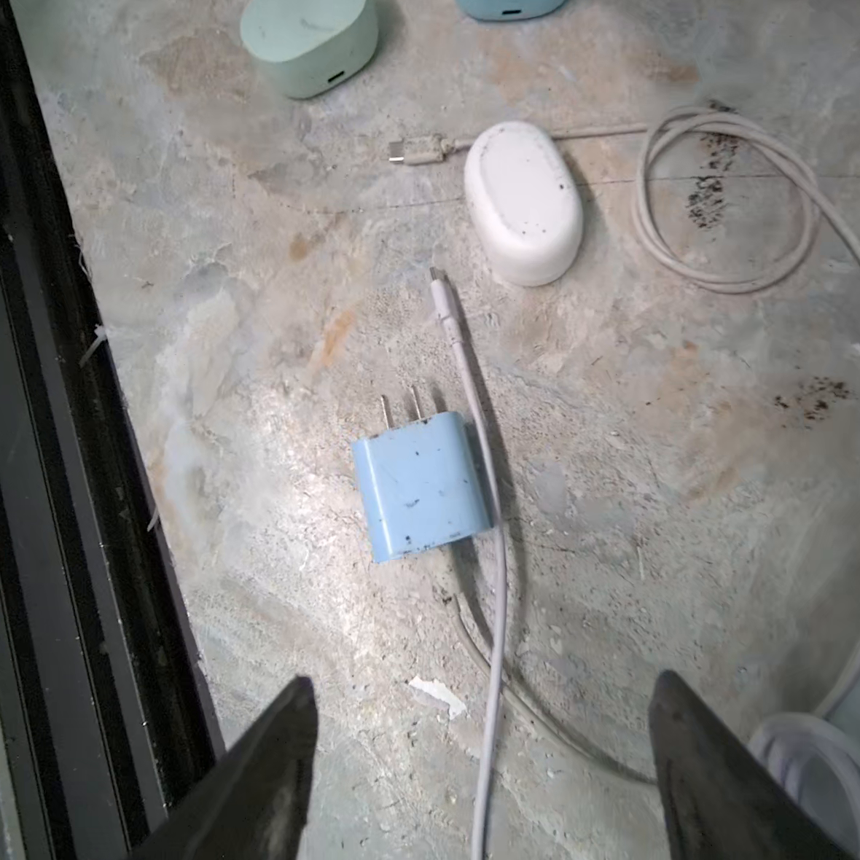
Input: Estimate the distance between the camera and the blue charger adapter near (418, 482). Tell me briefly.
Output: Around 18 centimetres.
Input: Set the gripper width for the blue charger adapter near (418, 482): how wide is it? Tell me briefly.
Output: About 4 centimetres across.
